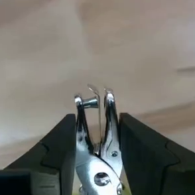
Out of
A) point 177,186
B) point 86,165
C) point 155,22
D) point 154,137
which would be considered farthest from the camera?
point 155,22

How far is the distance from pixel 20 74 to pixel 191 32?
0.385 ft

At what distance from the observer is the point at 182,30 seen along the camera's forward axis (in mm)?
130

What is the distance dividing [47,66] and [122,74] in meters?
0.05

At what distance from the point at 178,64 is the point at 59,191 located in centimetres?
10.6

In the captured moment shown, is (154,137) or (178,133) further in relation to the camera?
(178,133)

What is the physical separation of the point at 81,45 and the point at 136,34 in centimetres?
3.6

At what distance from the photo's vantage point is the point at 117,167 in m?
0.11

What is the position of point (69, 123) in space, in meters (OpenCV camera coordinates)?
(-0.012, 0.011, 0.094)

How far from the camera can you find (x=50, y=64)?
151 mm

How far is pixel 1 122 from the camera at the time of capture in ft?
0.55

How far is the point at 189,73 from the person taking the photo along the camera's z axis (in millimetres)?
133

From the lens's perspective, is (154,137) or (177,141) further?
(177,141)

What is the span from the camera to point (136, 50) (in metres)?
0.14

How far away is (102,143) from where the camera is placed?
11.2cm

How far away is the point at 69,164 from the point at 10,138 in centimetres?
11.5

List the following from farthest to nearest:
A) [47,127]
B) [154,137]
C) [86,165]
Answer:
[47,127]
[86,165]
[154,137]

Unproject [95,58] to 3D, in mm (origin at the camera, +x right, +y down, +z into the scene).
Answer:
(-1, -26, 143)

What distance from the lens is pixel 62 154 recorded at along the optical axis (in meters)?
0.07

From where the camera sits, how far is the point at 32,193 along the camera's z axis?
3.7cm

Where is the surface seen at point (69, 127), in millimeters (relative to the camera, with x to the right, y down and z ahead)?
(-12, 12, 89)

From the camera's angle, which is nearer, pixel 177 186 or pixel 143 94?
pixel 177 186
